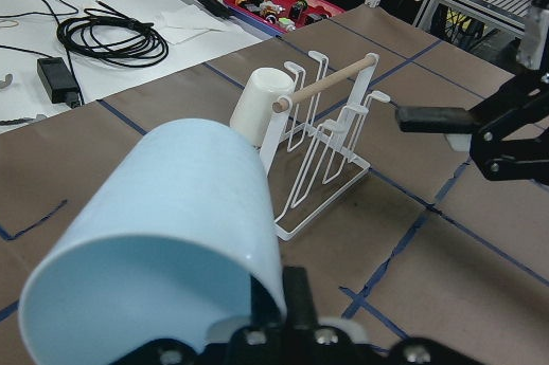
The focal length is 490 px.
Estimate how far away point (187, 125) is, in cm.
18.4
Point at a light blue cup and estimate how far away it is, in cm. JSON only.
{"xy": [156, 260], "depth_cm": 17.5}
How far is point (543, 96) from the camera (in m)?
0.241
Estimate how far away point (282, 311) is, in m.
0.130
